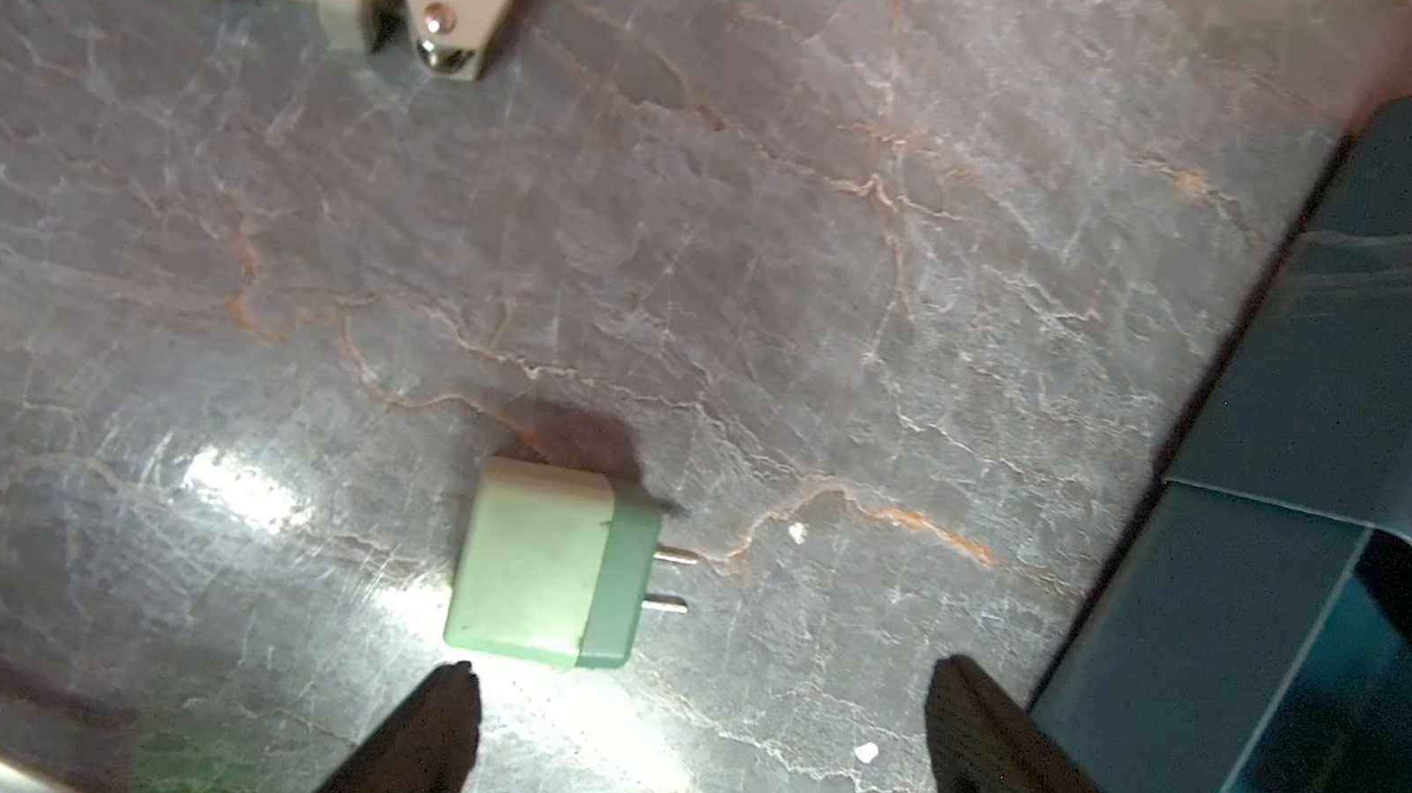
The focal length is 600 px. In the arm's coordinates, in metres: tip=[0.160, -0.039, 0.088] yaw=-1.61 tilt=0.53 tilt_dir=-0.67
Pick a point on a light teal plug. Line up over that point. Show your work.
Light teal plug: pixel (551, 578)
Spot straight below the gripper: (626, 554)
Gap right in the image ≈ -0.018 m
Gap up in the image ≈ -0.004 m
Image right, in the arm's axes = (cos(yaw), sin(yaw)) = (cos(-1.61), sin(-1.61)) = (-0.039, -0.999)
Image up, in the arm's axes = (-sin(yaw), cos(yaw)) = (0.999, -0.039)
Move = gap right · image right + gap up · image up = -0.018 · (-0.039, -0.999) + (-0.004) · (0.999, -0.039) = (-0.003, 0.018) m
Target = tip + move = (0.160, -0.039) + (-0.003, 0.018) = (0.157, -0.021) m
Distance to move = √((-0.003)² + 0.018²) = 0.018 m
Already lined up (within 0.02 m)? 0.018 < 0.02, so yes
